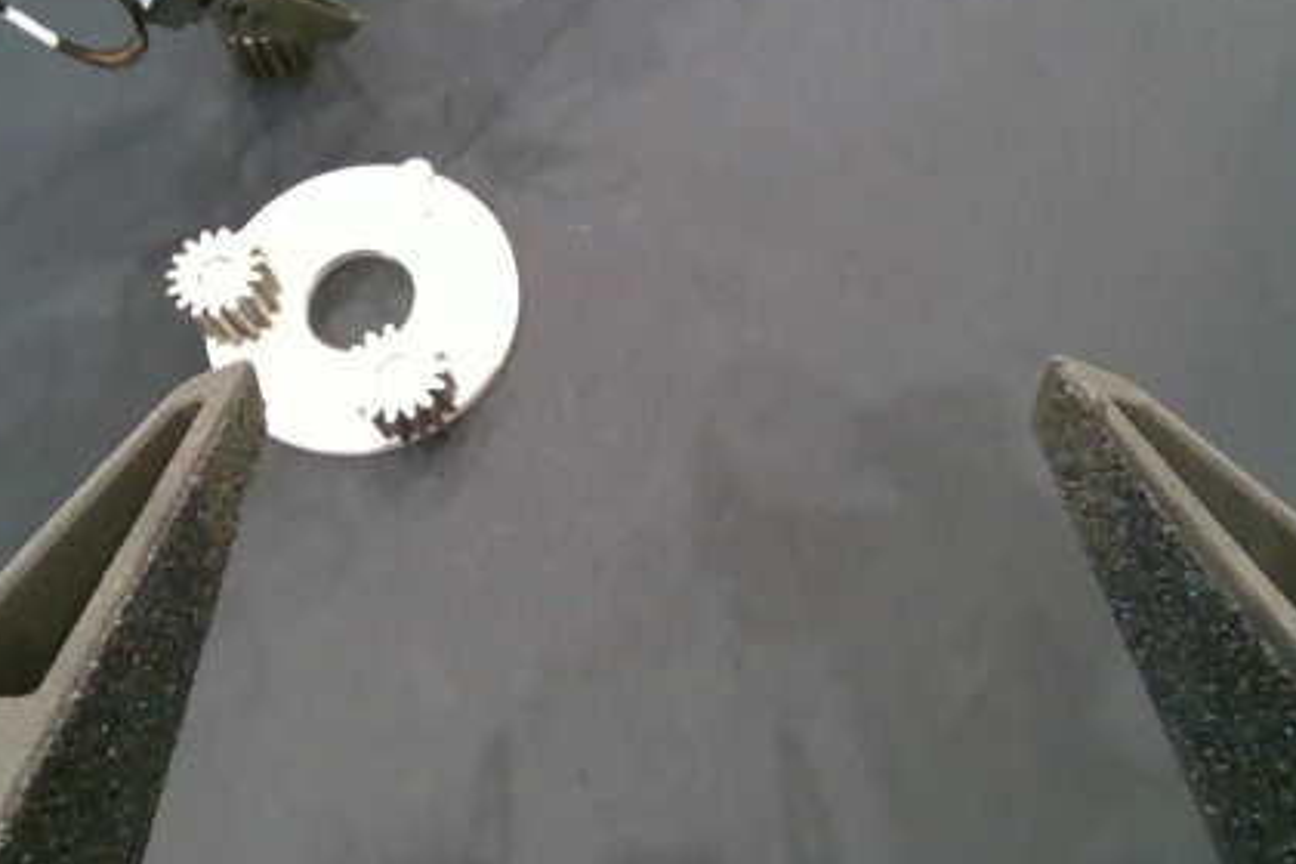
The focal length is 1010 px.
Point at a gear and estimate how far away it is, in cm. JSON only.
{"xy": [223, 285], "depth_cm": 41.9}
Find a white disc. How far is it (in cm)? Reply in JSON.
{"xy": [396, 214], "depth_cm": 44.5}
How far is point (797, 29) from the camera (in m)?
0.471
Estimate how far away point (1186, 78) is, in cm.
44.0
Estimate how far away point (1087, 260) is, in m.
0.414
